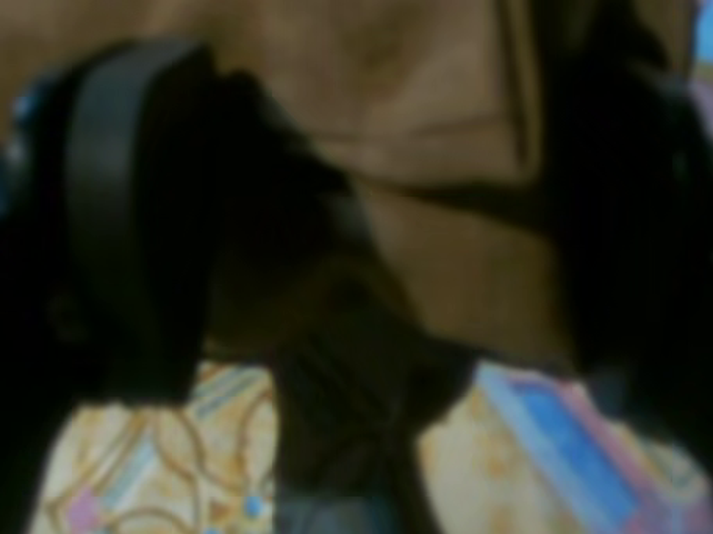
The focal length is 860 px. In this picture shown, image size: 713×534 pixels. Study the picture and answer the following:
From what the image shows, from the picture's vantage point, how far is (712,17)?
113 mm

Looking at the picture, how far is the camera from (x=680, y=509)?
0.350 feet

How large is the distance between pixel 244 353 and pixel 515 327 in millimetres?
53

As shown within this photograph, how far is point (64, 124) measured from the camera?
0.083 meters

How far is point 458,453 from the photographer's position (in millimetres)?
121

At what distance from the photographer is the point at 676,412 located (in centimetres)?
9.0

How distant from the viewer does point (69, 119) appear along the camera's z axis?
83 millimetres

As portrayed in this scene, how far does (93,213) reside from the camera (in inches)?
3.21

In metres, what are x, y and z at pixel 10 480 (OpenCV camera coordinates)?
(-0.033, 0.020, 0.085)

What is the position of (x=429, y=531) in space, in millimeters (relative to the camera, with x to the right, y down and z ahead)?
(10, 35, 122)

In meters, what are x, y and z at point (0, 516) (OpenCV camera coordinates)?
(-0.033, 0.023, 0.083)

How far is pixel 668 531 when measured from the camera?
0.107 meters

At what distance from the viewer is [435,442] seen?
12.3 centimetres
